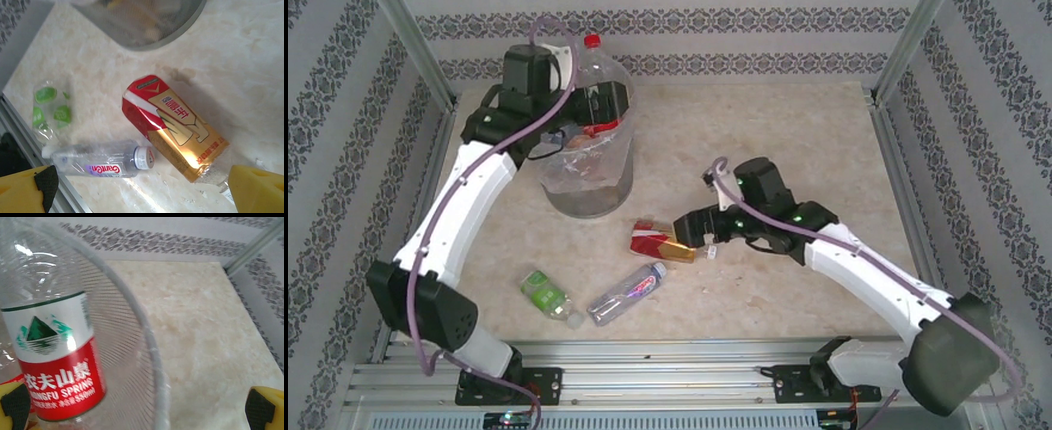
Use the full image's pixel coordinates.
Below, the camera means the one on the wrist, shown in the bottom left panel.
> The gripper needs to line up with the tall bottle at (56, 363); what side-to-side move does that take in cm? No need to be exact.
6 centimetres left
> What forward distance along the gripper's pointing direction separates the fingertips from the tall bottle at (56, 363) in cm? No need to be exact.
roughly 5 centimetres
